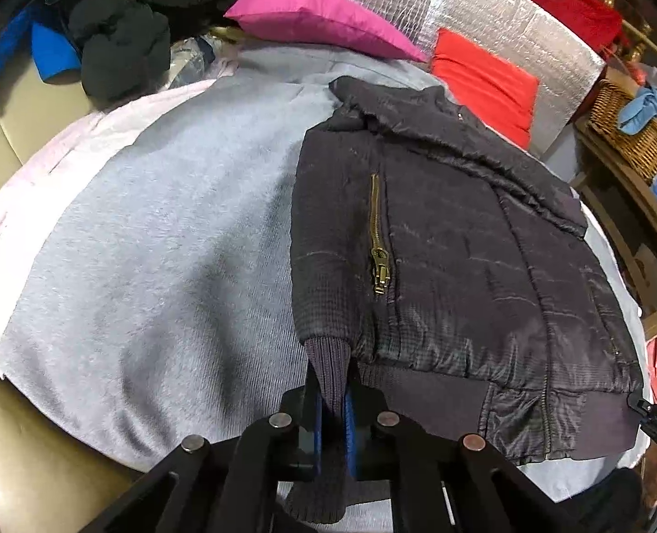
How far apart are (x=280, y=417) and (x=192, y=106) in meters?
0.418

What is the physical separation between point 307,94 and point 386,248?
353 millimetres

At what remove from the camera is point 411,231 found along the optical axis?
0.219m

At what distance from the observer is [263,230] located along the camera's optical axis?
7.64 inches

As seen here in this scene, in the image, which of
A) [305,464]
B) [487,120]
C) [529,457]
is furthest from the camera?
[487,120]

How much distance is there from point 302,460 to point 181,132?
344mm

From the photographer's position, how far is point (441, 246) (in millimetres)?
218

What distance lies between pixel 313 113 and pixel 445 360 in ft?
1.123

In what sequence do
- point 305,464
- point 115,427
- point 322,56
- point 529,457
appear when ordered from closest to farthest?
point 305,464
point 115,427
point 529,457
point 322,56

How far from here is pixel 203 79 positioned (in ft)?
1.332

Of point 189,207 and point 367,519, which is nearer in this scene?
point 367,519

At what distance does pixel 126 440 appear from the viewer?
3.93 inches

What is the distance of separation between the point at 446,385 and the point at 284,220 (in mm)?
157

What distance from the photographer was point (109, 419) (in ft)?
0.337

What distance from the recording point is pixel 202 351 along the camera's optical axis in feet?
0.444

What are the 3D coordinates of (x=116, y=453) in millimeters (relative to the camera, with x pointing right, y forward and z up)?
(-120, 96, -100)

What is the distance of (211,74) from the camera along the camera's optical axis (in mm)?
425

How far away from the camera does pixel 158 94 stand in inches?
13.45

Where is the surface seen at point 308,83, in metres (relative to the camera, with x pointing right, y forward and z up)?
(-0.038, 0.454, 0.352)

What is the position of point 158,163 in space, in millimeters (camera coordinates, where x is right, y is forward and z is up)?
(-170, 233, 108)

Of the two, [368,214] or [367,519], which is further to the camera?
[368,214]

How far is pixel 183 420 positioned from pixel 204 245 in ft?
0.370
